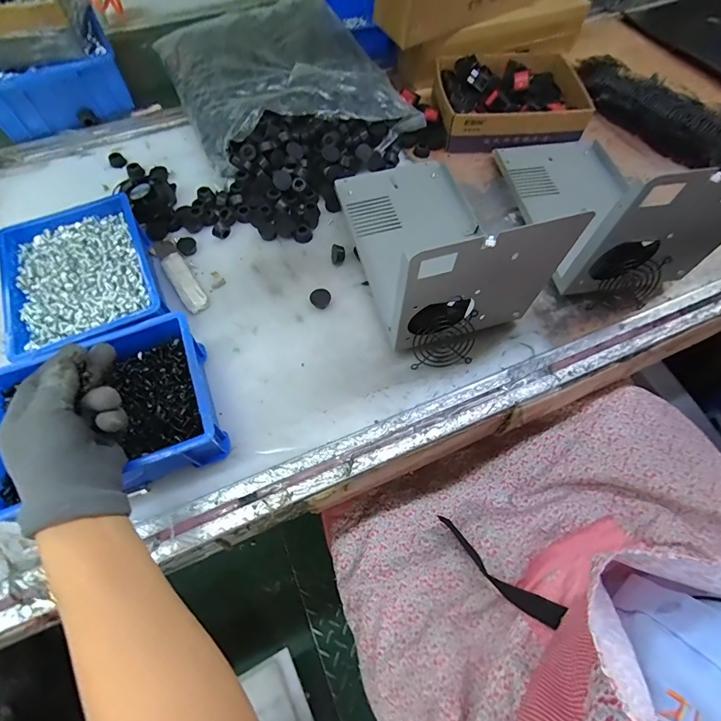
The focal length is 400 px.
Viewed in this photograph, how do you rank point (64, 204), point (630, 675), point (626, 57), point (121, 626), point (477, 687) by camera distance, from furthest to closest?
point (626, 57) > point (64, 204) > point (477, 687) > point (121, 626) > point (630, 675)

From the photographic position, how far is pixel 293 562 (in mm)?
1009

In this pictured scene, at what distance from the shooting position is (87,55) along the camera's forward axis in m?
0.567

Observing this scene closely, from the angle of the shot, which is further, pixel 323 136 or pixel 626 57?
pixel 626 57

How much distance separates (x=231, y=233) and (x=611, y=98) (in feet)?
2.011

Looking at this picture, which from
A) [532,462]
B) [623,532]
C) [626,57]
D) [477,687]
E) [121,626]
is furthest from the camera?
[626,57]

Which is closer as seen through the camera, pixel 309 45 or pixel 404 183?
pixel 404 183

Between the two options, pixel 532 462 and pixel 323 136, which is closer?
pixel 532 462

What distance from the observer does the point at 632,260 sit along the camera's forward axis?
43.7 cm

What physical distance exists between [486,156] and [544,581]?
0.558m

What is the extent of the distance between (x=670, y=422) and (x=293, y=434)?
446 mm

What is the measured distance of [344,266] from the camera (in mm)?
507

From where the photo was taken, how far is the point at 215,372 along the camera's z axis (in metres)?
0.440

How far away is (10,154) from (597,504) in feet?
3.077

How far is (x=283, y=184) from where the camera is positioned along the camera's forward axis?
0.531m

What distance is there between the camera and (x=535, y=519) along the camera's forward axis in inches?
17.51

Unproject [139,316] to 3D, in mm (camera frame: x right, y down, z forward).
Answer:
(-225, -44, 404)

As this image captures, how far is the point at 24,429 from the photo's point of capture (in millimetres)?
280

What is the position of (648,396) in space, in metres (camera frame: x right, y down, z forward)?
(0.375, 0.047, 0.516)

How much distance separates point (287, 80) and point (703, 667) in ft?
2.291

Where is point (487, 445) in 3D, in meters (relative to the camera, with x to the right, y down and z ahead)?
(0.174, 0.117, 0.542)

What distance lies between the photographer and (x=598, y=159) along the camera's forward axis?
0.558 metres

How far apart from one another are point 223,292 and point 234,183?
6.37 inches
